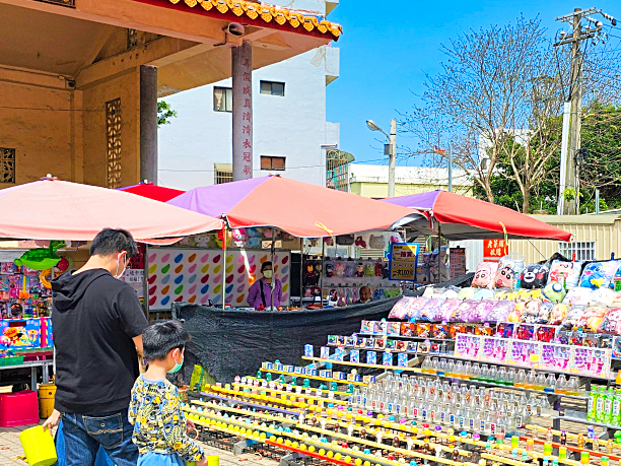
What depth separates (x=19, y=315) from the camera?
1121 centimetres

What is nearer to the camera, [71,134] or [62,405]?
[62,405]

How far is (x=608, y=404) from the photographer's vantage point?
20.5 ft

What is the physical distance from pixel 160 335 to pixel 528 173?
28.2 m

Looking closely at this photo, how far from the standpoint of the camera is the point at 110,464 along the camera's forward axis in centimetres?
562

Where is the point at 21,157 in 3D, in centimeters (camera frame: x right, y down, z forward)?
(-551, -144, 1618)

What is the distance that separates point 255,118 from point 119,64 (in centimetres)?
2166

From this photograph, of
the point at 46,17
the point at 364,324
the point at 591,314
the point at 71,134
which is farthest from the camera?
the point at 71,134

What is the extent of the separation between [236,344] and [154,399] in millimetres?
5985

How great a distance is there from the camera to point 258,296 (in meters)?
13.0

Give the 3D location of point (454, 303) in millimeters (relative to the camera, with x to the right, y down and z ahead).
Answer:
(1832, 894, 9837)

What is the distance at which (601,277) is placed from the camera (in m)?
8.96

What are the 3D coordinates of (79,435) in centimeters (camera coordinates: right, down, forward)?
(-139, 124, 500)

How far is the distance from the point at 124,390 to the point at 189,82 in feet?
39.7

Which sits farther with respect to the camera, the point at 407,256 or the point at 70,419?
the point at 407,256

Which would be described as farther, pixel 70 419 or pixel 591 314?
pixel 591 314

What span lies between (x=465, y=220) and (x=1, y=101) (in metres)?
9.42

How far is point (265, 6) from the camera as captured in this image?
1214 cm

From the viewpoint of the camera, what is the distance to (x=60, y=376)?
5.09 meters

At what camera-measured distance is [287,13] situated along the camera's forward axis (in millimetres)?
12063

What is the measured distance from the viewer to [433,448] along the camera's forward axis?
261 inches

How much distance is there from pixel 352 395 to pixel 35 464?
3.62m

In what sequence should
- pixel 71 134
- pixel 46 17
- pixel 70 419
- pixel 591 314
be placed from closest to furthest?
pixel 70 419 → pixel 591 314 → pixel 46 17 → pixel 71 134
